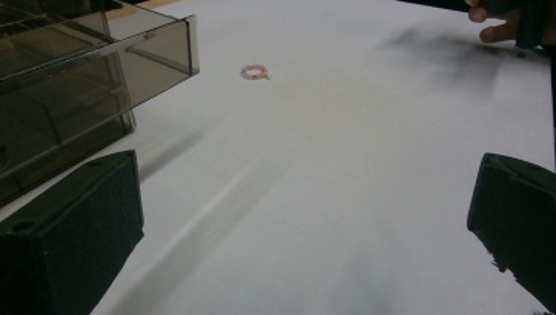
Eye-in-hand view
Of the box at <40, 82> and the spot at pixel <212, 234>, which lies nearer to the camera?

box at <40, 82>

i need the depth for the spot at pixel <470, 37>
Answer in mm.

435

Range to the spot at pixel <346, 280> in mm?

166

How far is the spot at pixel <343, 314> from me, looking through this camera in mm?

153

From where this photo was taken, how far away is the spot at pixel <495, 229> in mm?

80

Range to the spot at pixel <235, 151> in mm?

237

